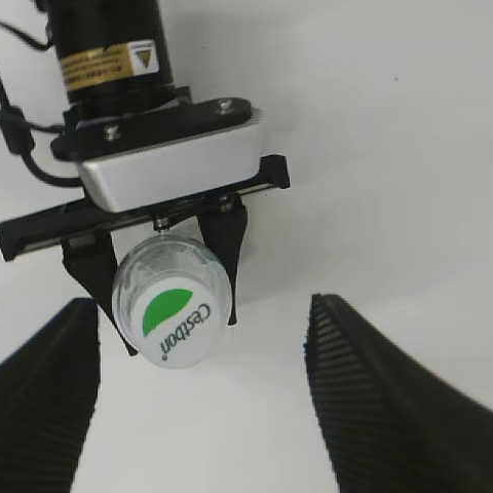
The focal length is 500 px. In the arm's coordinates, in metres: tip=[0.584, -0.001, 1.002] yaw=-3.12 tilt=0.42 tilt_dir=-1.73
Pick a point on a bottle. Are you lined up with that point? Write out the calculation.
Bottle: at (172, 285)
Spot straight below the gripper: (192, 300)
Gap right in the image ≈ -0.007 m
Gap up in the image ≈ 0.006 m
Image right, in the arm's axes = (cos(yaw), sin(yaw)) = (cos(-3.12), sin(-3.12)) = (-1.000, -0.022)
Image up, in the arm's axes = (-sin(yaw), cos(yaw)) = (0.022, -1.000)
Move = gap right * image right + gap up * image up = -0.007 * (-1.000, -0.022) + 0.006 * (0.022, -1.000) = (0.007, -0.006) m
Target = tip + move = (0.584, -0.001) + (0.007, -0.006) = (0.591, -0.007) m
Length of the move = sqrt(0.007^2 + (-0.006)^2) = 0.009 m
Lined up (within 0.02 m)? 0.009 < 0.02, so yes
